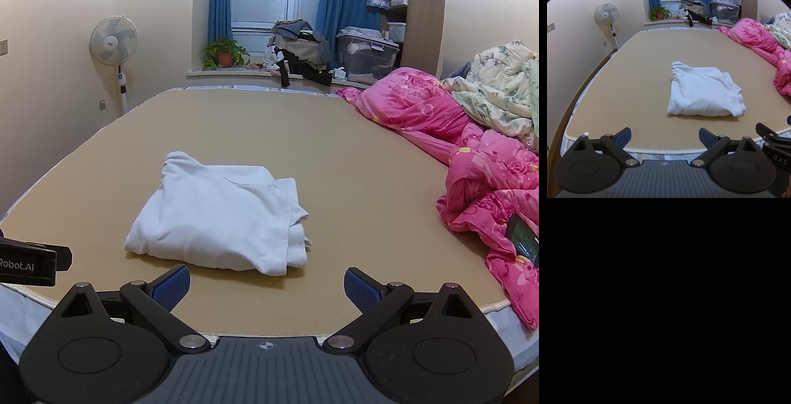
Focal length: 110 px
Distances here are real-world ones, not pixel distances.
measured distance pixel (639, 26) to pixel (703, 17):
1.29 meters
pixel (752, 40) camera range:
0.86 meters
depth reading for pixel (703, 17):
1.71 meters
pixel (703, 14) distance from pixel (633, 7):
1.44 meters
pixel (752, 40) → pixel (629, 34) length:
2.17 meters
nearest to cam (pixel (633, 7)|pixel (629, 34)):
Pixel (633, 7)
